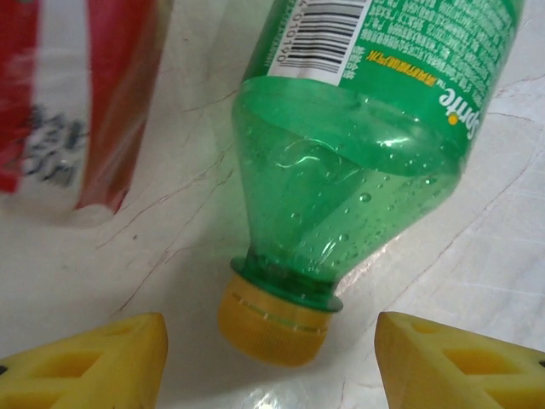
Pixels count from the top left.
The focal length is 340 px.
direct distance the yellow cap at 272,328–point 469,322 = 0.09 m
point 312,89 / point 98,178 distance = 0.04 m
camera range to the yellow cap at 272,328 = 0.08 m
